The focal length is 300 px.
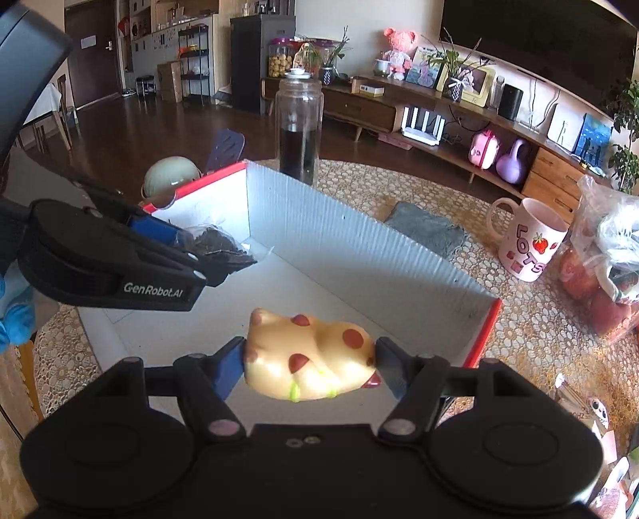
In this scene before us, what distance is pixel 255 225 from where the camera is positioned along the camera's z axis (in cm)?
34.7

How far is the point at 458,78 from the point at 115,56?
487.5cm

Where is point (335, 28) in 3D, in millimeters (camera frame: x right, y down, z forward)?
(163, -1826, 1662)

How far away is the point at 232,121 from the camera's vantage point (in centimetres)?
212.7

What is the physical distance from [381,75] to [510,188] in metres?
1.07

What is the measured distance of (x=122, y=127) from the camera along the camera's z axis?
224.6cm

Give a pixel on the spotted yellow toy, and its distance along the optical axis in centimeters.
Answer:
[312,355], 13.3 centimeters

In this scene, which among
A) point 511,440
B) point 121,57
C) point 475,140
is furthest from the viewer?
point 121,57

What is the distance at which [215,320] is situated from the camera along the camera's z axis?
0.28 m

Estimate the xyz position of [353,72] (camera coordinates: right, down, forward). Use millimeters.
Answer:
(293, -1468, 1807)

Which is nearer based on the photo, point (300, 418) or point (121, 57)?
point (300, 418)

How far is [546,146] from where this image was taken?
105.2 cm

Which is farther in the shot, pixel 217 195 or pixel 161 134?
pixel 161 134

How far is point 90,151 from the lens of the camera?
1887 mm

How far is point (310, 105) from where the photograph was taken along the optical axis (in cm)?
34.6

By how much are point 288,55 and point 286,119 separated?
2045 mm

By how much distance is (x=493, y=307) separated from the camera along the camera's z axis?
174 mm

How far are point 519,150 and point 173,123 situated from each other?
102.76 inches
